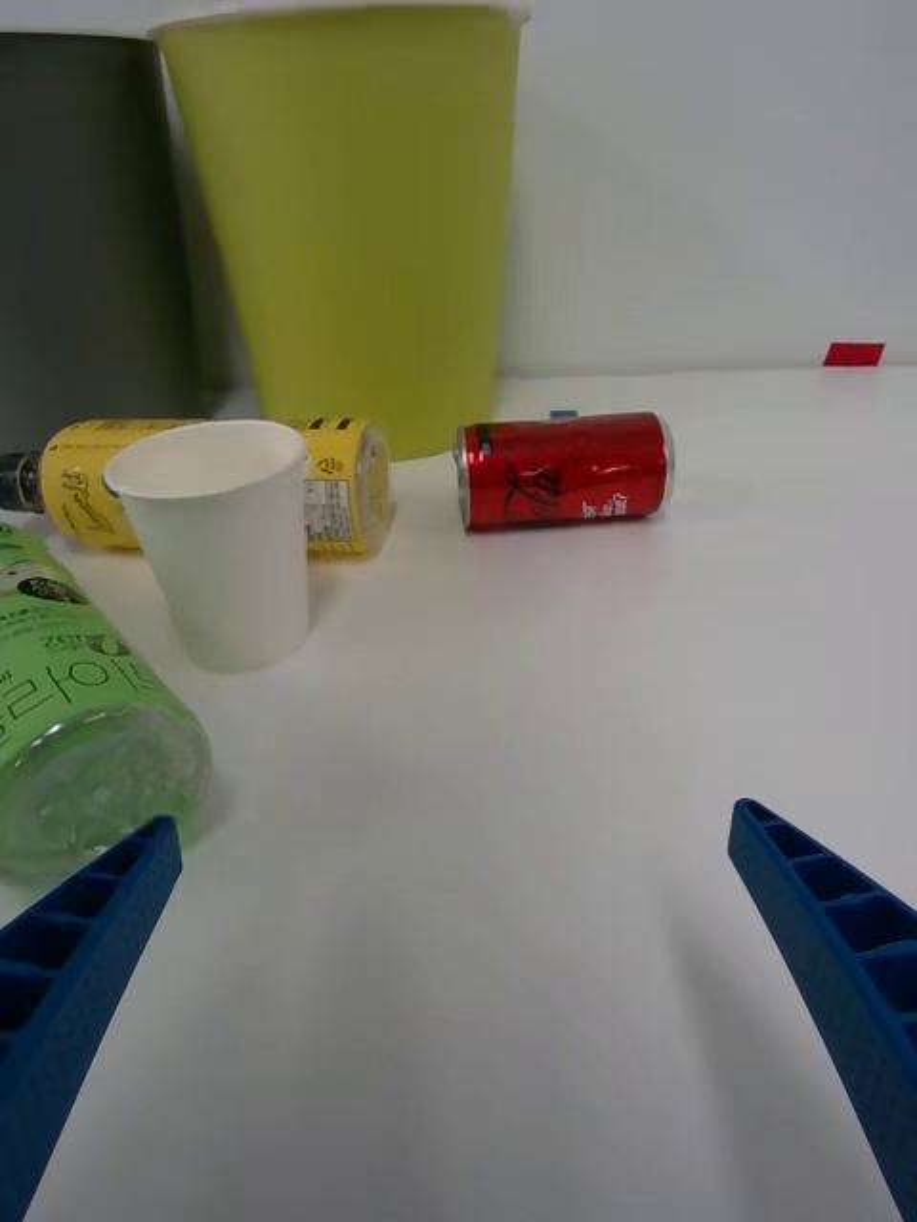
How wide does the hand have to open to take the small red can?
About 5.1 centimeters.

What is the real-world size of the small red can at its longest?
It measures roughly 10.5 centimeters.

How far into the scene is the gray bin, counting from the camera?
Roughly 42.7 centimeters from the viewpoint.

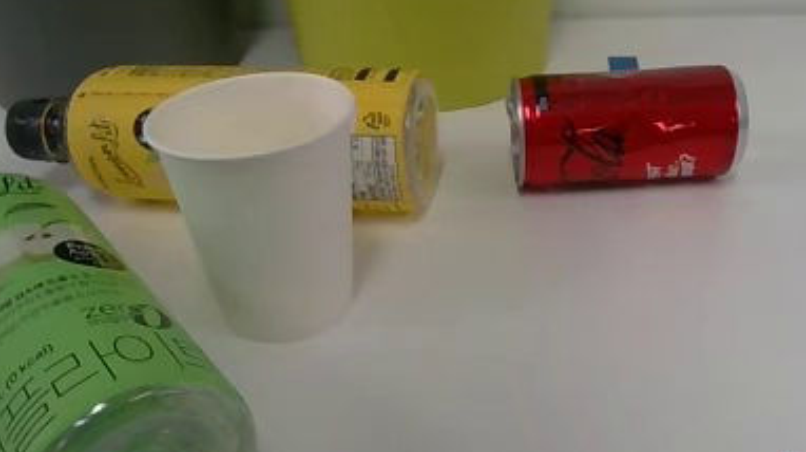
How wide does the hand have to open to take the white paper cup?
About 5.9 centimeters.

What is the real-world size of the white paper cup at its longest?
It measures roughly 9.8 centimeters.

How far into the scene is the yellow-label bottle at <397, 123>, counting from the camera?
Roughly 34.7 centimeters from the viewpoint.

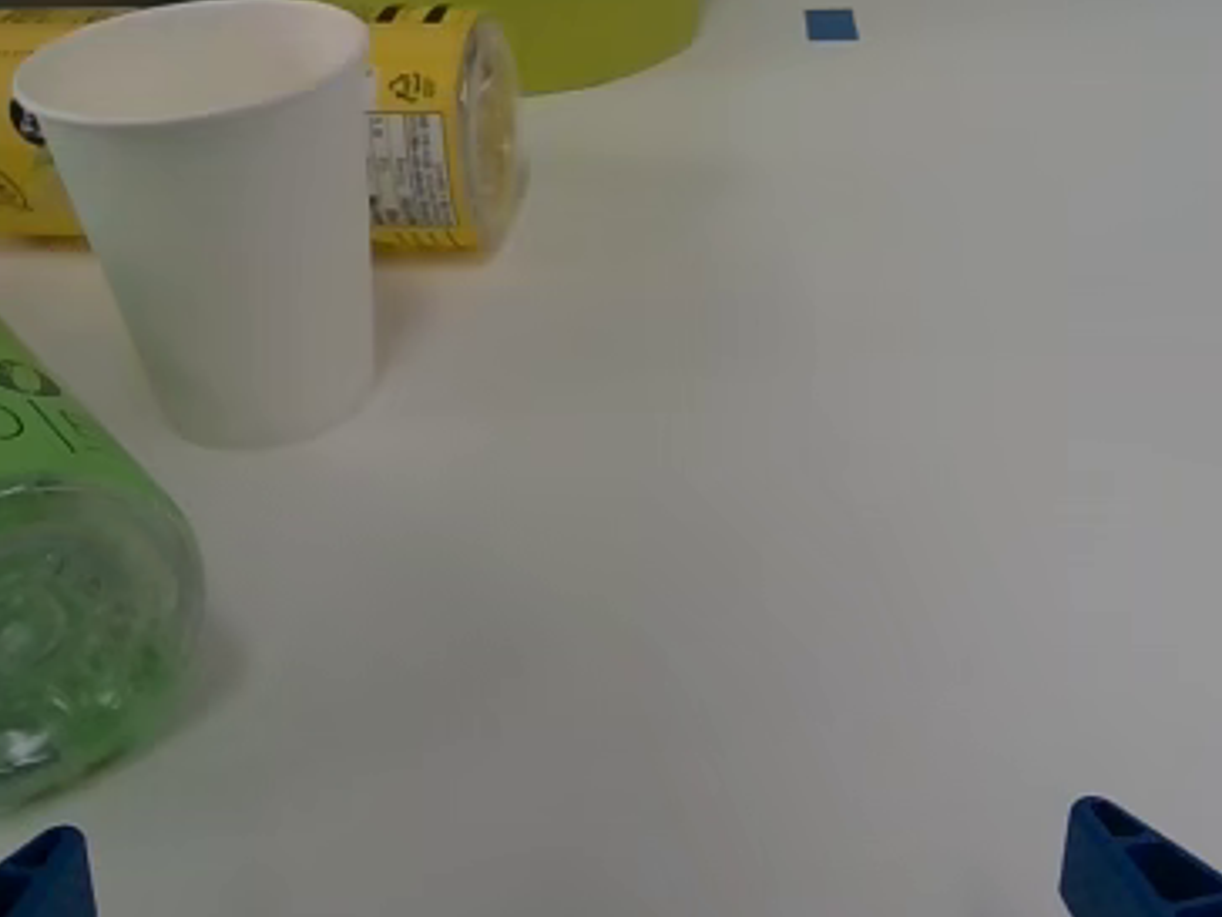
How wide does the hand have to open to take the paper cup at <223, 186>?
About 5.8 centimeters.

What is the real-world size of the paper cup at <223, 186> at its longest?
It measures roughly 9.7 centimeters.

How far into the scene is the paper cup at <223, 186>, counting from the camera?
Roughly 25.1 centimeters from the viewpoint.

